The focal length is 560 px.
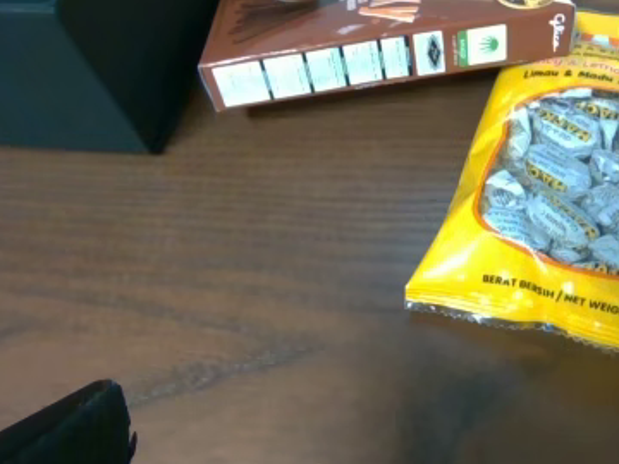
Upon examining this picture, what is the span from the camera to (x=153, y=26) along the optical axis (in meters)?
0.24

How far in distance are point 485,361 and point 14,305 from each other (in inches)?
6.93

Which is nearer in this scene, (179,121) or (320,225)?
(320,225)

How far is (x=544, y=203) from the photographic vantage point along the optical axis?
0.586 feet

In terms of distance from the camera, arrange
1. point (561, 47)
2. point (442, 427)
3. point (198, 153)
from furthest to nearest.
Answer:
point (198, 153) > point (561, 47) > point (442, 427)

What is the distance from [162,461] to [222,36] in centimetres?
16.1

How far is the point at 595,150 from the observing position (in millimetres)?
184

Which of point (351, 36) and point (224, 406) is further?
point (351, 36)

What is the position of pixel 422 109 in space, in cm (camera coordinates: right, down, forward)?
(5.0, -5.4, 24.1)

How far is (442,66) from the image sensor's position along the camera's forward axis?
21.6 cm

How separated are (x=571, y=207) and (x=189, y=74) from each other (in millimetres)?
184

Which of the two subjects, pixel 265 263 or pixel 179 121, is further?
pixel 179 121

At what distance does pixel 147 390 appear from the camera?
0.20 m

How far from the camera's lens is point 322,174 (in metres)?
0.23

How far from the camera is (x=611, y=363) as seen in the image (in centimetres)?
17.4

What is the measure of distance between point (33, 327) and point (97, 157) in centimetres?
7.8

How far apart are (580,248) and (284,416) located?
11.1 cm

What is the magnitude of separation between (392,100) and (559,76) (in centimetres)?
7.3

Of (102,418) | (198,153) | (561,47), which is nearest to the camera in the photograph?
(102,418)

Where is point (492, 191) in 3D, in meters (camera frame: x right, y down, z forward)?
(0.064, -0.014, 0.187)

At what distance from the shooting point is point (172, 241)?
23.0 centimetres

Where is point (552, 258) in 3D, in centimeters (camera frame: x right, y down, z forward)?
(7.7, 0.9, 16.8)

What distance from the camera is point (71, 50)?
20.1 cm
